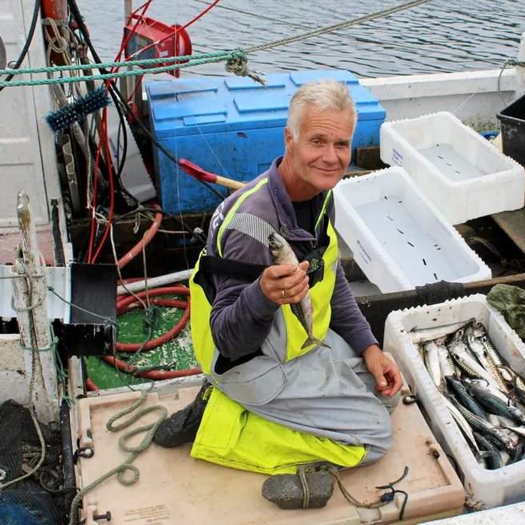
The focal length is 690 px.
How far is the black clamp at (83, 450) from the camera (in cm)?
290.4
